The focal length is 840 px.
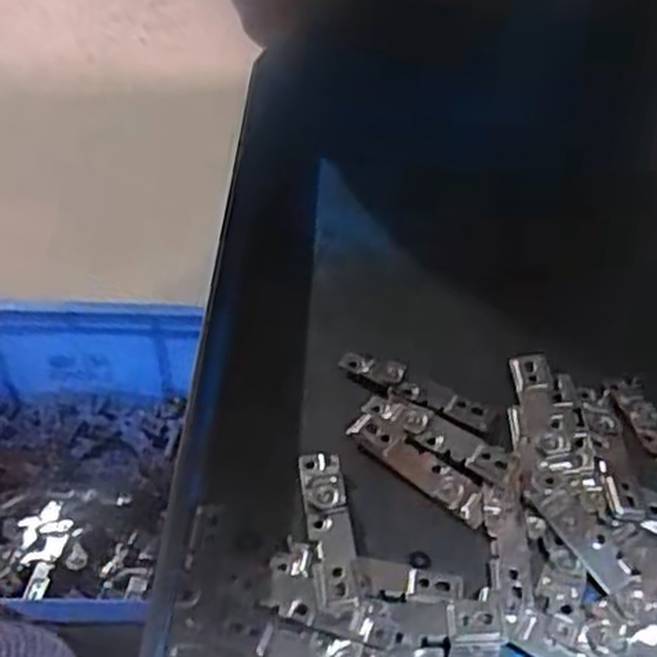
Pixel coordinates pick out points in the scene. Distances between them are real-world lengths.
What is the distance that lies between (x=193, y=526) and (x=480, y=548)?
13.3 centimetres

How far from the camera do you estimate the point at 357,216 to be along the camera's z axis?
55.3cm

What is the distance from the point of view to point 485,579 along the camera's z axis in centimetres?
38.2

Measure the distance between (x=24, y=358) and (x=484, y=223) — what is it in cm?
55.5

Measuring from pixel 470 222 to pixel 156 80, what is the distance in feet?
4.329

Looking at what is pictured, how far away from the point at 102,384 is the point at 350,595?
2.154 ft

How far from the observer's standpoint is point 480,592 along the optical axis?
1.232 ft

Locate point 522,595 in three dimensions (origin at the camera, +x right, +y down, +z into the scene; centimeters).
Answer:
(8.7, 12.0, 37.7)

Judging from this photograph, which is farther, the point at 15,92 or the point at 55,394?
the point at 15,92

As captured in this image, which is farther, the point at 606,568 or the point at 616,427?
the point at 616,427

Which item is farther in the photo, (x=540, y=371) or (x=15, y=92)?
(x=15, y=92)

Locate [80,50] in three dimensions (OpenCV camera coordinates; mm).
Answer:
(-528, -594, 1810)

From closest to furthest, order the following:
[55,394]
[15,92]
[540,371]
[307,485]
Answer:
[307,485] < [540,371] < [55,394] < [15,92]

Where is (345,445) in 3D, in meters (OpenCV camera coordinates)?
(0.009, 0.059, 0.430)

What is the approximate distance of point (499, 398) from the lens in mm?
454

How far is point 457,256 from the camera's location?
2.268ft

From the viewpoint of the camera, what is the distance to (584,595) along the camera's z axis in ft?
1.226

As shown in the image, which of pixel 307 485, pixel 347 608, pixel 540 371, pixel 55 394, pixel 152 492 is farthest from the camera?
pixel 55 394

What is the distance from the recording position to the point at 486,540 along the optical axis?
1.300 ft

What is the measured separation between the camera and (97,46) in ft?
5.944

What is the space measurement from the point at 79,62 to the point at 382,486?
1.629 meters

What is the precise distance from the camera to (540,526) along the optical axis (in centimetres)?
39.9

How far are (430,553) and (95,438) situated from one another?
0.628 metres
